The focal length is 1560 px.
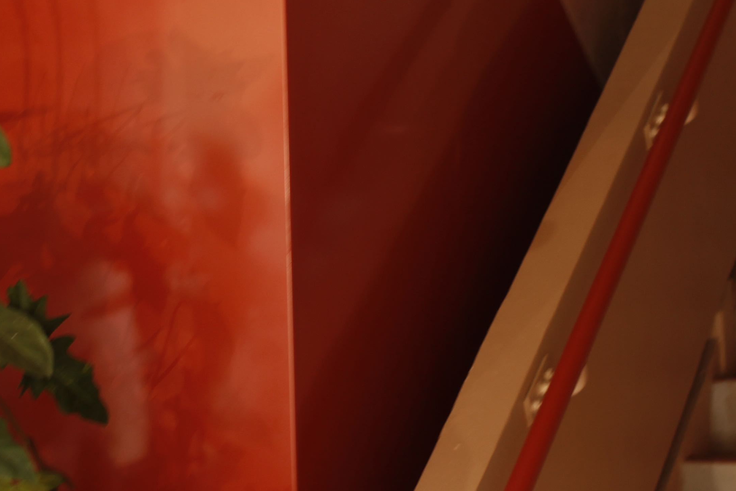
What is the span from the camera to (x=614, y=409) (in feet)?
10.3

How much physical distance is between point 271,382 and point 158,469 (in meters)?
0.24

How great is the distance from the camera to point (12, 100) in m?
2.60

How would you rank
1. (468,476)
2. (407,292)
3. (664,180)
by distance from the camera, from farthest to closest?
(664,180)
(407,292)
(468,476)

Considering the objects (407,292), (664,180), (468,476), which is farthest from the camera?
(664,180)

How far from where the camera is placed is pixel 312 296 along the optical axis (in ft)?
8.31

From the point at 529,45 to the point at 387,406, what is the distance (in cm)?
115

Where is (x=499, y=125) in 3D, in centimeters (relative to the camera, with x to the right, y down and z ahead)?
(29, -26, 340)

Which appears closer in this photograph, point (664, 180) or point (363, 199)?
point (363, 199)

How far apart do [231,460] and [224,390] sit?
110 mm

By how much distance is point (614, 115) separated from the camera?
3289mm

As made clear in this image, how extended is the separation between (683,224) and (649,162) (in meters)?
0.70

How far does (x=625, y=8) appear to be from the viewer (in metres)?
4.37

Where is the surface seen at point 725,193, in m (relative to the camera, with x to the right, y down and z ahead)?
(0.93, -0.14, 4.11)

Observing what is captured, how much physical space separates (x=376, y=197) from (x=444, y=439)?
1.55 ft

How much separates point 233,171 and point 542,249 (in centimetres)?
69

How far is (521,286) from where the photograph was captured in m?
2.82

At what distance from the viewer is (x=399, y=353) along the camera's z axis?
2855 millimetres

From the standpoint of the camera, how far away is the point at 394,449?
2.84 metres

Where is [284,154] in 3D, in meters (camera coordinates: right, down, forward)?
(-0.13, -0.14, 2.47)

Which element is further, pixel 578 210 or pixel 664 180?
pixel 664 180

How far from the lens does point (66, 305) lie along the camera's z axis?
2.57 m

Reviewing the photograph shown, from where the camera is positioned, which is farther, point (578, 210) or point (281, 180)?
point (578, 210)
